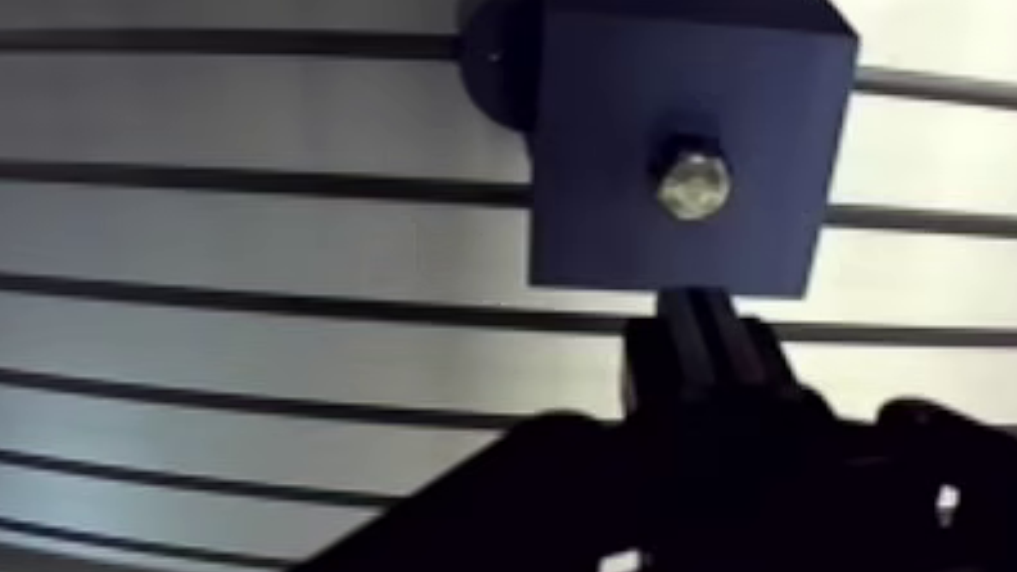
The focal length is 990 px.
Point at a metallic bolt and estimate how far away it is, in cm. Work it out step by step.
Position in the image: (694, 185)
Edge pixels: (658, 184), (730, 184)
Apparent size = 730 - 658 = 72 px
True size ≈ 1.7 cm
Distance = focal length · true size / apparent size = 990 · 1.7 / 72 = 23.4 cm
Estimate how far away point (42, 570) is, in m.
0.433
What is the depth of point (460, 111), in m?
0.307
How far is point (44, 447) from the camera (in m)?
0.393
